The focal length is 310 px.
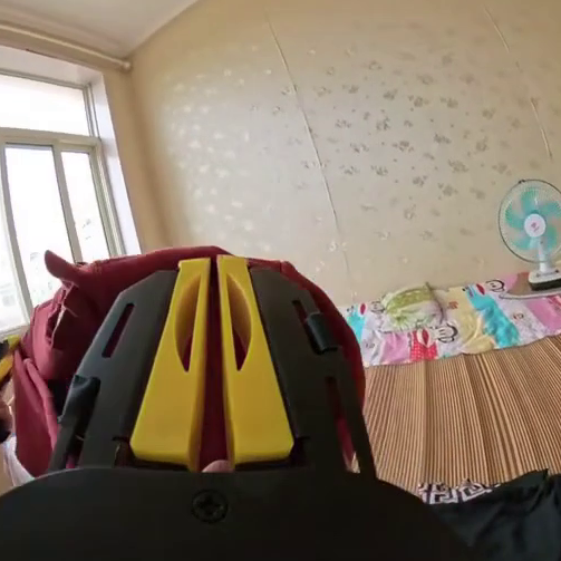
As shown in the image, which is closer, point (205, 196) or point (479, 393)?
point (479, 393)

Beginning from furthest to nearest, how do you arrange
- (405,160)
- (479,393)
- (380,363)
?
1. (405,160)
2. (380,363)
3. (479,393)

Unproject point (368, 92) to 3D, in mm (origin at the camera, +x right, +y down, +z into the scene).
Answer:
(644, -1232, 1874)

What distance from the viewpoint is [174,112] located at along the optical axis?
7.818ft

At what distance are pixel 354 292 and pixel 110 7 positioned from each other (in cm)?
305.4

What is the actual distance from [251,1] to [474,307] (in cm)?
270.5

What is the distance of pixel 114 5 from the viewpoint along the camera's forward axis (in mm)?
1758

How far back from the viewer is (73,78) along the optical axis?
211.8 centimetres

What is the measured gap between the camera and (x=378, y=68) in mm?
1815

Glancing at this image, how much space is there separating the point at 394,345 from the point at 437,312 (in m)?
0.354

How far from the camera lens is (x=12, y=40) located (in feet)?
4.375

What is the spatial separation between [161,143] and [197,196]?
0.658 meters

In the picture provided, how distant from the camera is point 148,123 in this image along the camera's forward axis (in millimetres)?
2492

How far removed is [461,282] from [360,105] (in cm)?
130.9

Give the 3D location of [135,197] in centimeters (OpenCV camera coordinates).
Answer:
(-120.9, -70.4, 239.2)

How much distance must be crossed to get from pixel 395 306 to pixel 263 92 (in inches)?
68.55

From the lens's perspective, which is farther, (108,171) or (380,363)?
(108,171)

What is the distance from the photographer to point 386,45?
1762 millimetres

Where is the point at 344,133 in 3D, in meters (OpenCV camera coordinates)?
(0.460, -0.970, 1.982)

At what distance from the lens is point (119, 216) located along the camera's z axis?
2393 mm

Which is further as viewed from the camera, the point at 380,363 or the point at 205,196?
the point at 205,196

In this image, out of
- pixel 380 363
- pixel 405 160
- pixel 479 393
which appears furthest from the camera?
pixel 405 160

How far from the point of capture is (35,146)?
1.823m
